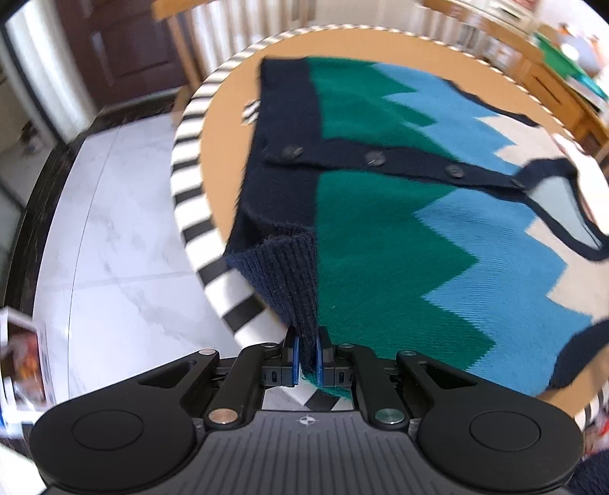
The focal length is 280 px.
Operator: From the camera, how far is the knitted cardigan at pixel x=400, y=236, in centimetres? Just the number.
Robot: 23.9
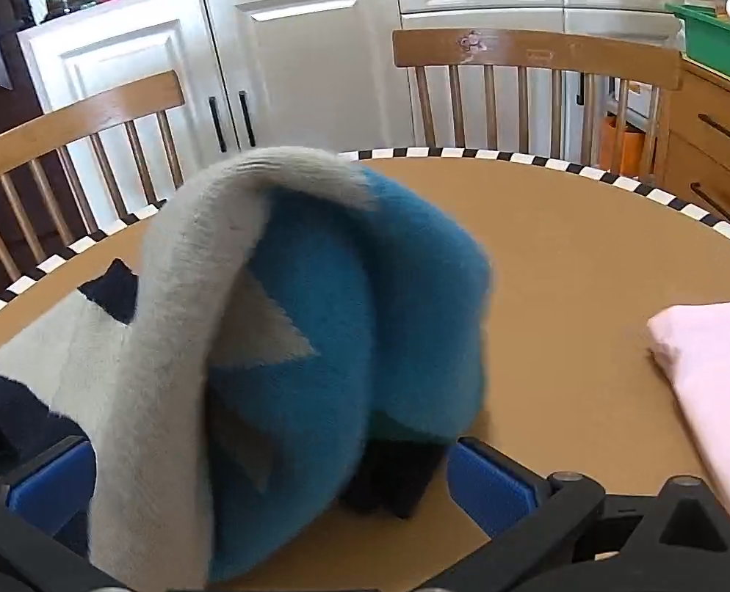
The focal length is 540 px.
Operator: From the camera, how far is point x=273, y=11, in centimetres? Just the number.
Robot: 108.8
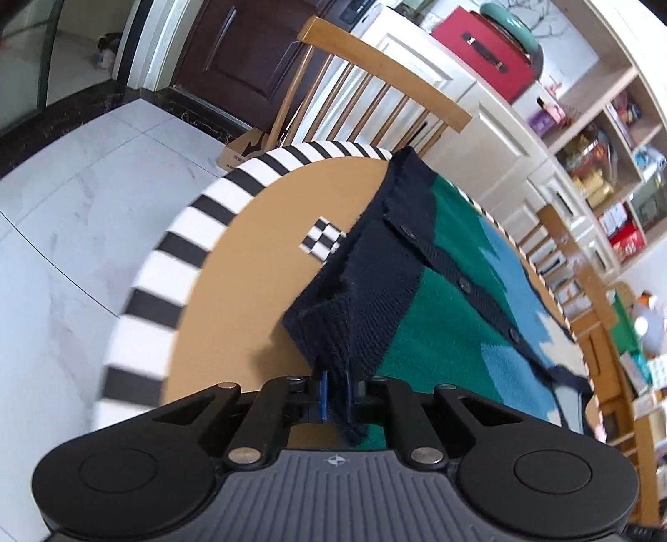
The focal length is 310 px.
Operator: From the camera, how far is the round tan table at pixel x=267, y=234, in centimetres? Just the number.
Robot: 19.2
